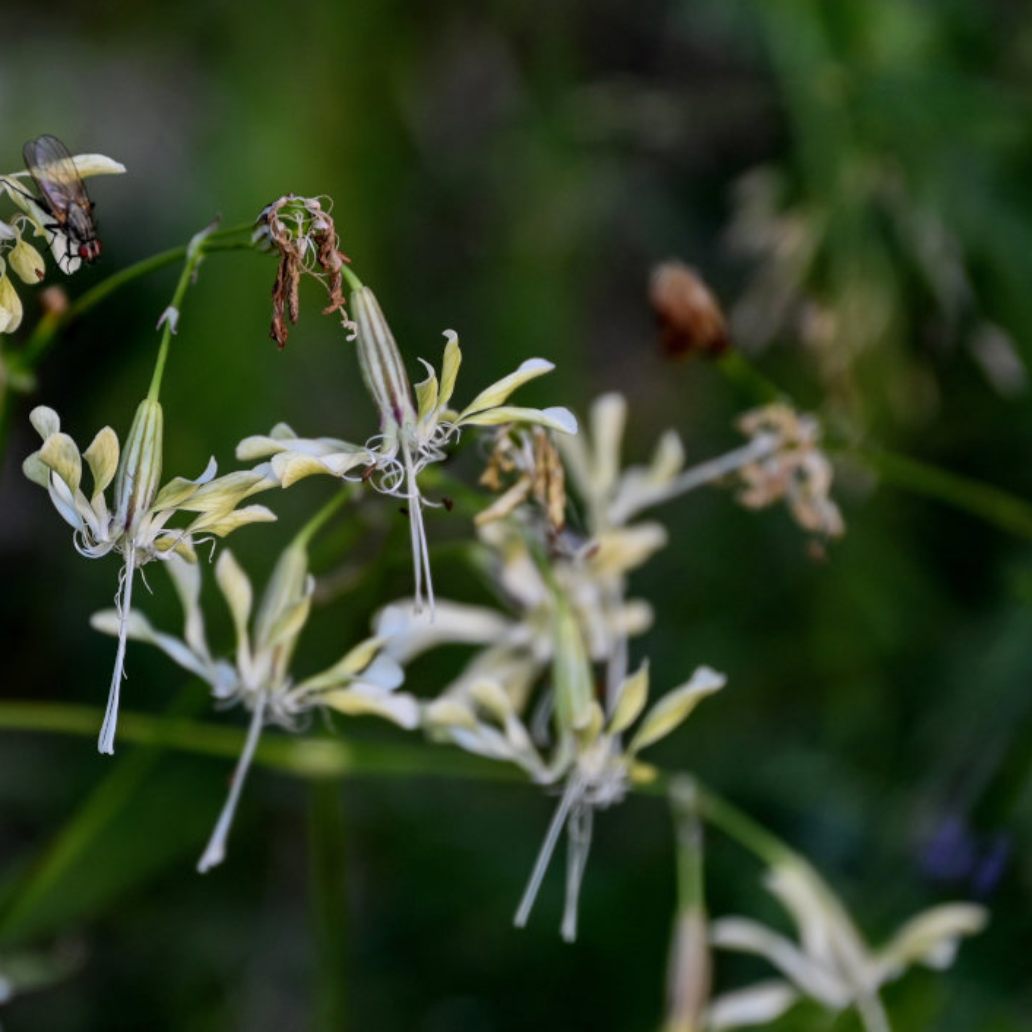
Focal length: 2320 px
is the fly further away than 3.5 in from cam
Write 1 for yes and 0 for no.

1

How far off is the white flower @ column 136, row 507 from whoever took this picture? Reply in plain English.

From the viewpoint of this photo, the white flower @ column 136, row 507 is 6.1 in away.

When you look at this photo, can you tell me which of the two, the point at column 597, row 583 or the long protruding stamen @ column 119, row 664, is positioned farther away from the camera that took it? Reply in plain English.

Of the pair the point at column 597, row 583 and the long protruding stamen @ column 119, row 664, the one farther out is the point at column 597, row 583.

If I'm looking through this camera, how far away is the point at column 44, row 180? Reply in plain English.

The z-distance from the camera to the point at column 44, row 180 is 5.8 in.

